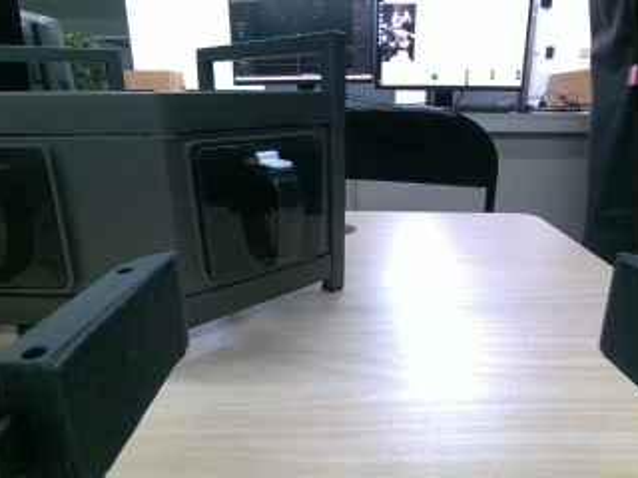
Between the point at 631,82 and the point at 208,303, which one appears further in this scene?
the point at 631,82

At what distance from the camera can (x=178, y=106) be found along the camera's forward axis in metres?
0.243

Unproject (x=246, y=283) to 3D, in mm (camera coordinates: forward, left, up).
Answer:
(303, 49, -31)

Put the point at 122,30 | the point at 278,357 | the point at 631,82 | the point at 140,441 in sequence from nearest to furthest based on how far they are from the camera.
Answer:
1. the point at 140,441
2. the point at 278,357
3. the point at 631,82
4. the point at 122,30

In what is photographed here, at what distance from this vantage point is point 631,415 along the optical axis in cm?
20.3

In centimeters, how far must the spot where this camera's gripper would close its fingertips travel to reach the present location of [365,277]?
28.5

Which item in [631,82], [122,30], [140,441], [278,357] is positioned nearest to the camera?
[140,441]

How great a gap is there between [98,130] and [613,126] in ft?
4.451

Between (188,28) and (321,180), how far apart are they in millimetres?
3893

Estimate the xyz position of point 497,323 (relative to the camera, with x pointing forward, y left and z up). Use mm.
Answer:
(302, -128, -61)

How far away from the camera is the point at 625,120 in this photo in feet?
3.739

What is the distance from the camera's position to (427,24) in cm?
169.1

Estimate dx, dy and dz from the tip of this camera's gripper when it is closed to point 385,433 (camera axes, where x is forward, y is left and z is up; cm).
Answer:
(8.9, -1.4, -8.4)

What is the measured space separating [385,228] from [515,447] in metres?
0.390

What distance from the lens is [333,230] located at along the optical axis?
1.141 feet

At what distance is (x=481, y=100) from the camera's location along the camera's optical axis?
180.8 cm

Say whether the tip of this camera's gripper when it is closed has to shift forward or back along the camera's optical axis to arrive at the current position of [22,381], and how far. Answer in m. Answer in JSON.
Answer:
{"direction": "back", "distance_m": 0.051}

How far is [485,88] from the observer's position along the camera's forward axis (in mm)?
1708

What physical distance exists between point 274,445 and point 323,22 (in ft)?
6.204

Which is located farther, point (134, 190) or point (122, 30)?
point (122, 30)

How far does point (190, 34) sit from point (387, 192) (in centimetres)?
295.9

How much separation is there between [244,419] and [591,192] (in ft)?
4.509

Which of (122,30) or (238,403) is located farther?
(122,30)

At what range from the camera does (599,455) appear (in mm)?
180

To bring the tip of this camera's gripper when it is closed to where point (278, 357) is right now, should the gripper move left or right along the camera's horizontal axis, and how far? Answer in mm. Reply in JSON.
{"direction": "left", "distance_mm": 42}

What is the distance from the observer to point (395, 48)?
1746 mm

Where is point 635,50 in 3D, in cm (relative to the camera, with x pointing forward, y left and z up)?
(109.1, -84.6, 50.5)
